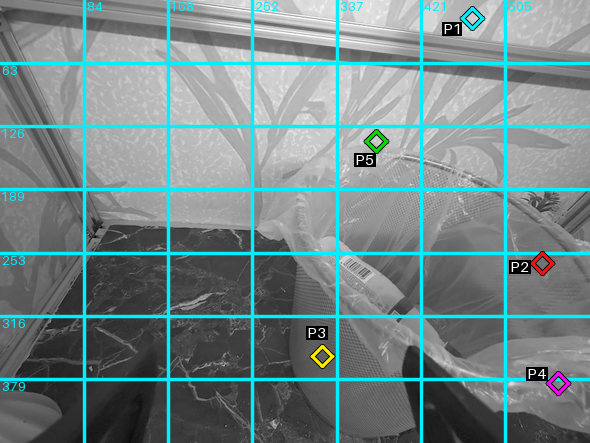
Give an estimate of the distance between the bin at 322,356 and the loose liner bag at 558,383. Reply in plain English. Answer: Close to 18.4 centimeters.
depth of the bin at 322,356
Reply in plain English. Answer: Approximately 28.0 centimeters.
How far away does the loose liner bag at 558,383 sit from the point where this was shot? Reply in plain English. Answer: Close to 15.0 centimeters.
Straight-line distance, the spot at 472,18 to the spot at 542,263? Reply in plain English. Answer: I'd say 36.8 centimeters.
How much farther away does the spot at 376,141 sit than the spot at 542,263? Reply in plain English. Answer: That's about 26.4 centimeters.
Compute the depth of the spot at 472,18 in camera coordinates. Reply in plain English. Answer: 40.8 centimeters, roughly.
